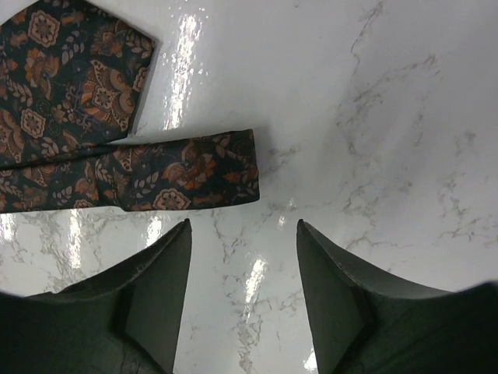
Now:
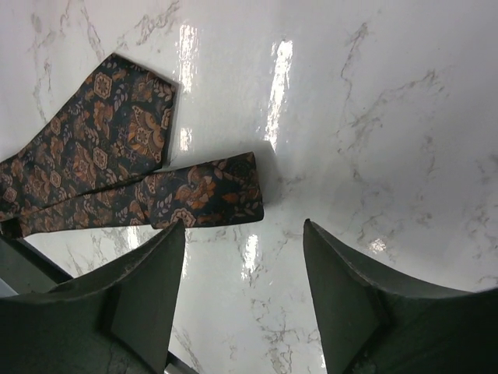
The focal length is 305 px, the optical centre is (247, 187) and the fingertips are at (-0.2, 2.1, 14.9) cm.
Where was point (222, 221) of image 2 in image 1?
[224, 202]
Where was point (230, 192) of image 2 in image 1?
[232, 171]
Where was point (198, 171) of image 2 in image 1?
[195, 148]
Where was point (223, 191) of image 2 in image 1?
[225, 170]
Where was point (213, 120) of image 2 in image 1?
[200, 85]
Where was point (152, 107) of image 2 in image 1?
[121, 63]
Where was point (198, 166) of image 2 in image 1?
[194, 142]
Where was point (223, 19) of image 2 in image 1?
out of view
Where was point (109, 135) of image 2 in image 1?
[50, 94]
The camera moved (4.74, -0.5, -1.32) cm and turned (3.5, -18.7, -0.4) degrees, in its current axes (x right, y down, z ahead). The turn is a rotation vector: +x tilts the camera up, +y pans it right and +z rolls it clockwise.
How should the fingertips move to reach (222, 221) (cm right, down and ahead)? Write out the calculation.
Same point in image 1: (224, 202)
Lens distortion: small
Corrected for the turn = (224, 202) rotated by (-3.5, 18.7, 0.4) degrees = (325, 222)
Shift in x = 325 - 222 = 103 px
Pixels from centre = 325 - 247 = 78 px
Depth = (focal length · move right - pixels from centre · move ahead) / shift = (305 · 4.74 - 78 · (-1.32)) / 103 = (1445.7 - (-102.96)) / 103 = 1548.66 / 103 = 15.0 cm
Right of the camera = (x - centre x) · depth / focal length = (222 - 247) · 15.0 / 305 = -1.2 cm
Down from the camera = (y - centre y) · depth / focal length = (221 - 187) · 15.0 / 305 = 1.7 cm
Offset = (right, down, depth) - fingertips = (-1.2, 1.7, 15.0) - (-0.2, 2.1, 14.9) = (-1.0, -0.4, 0.1) cm
Would the fingertips close on that exact spot? yes
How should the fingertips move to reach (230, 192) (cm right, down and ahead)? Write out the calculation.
Same point in image 1: (232, 171)
Lens distortion: small
Corrected for the turn = (232, 171) rotated by (-3.5, 18.7, 0.4) degrees = (334, 190)
Shift in x = 334 - 230 = 104 px
Pixels from centre = 334 - 247 = 87 px
Depth = (focal length · move right - pixels from centre · move ahead) / shift = (305 · 4.74 - 87 · (-1.32)) / 104 = (1445.7 - (-114.84)) / 104 = 1560.54 / 104 = 15.0 cm
Right of the camera = (x - centre x) · depth / focal length = (230 - 247) · 15.0 / 305 = -0.8 cm
Down from the camera = (y - centre y) · depth / focal length = (192 - 187) · 15.0 / 305 = 0.2 cm
Offset = (right, down, depth) - fingertips = (-0.8, 0.2, 15.0) - (-0.2, 2.1, 14.9) = (-0.6, -1.9, 0.1) cm
Would the fingertips close on that exact spot? maybe
